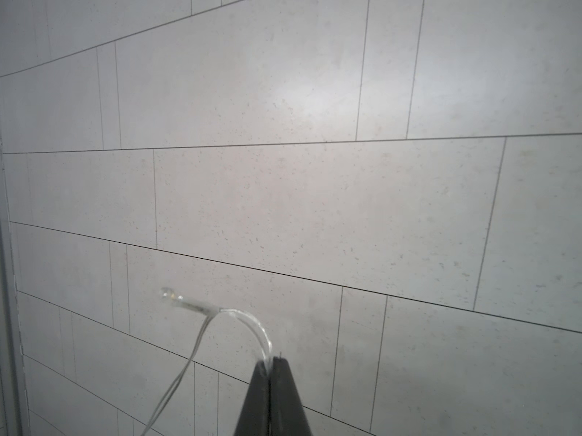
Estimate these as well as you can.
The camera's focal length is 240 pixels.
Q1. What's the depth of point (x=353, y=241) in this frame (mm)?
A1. About 220 millimetres

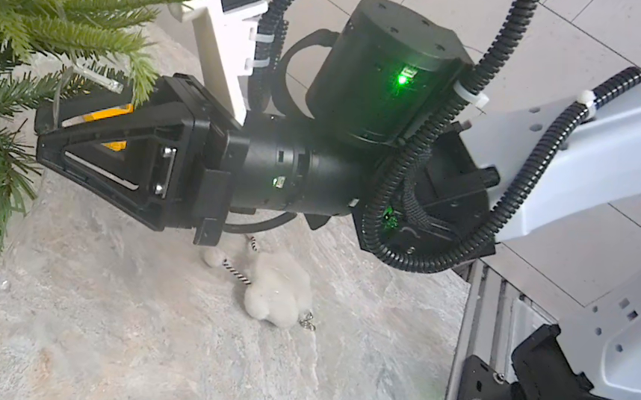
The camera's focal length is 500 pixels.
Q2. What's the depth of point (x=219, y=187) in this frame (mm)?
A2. About 269 millimetres

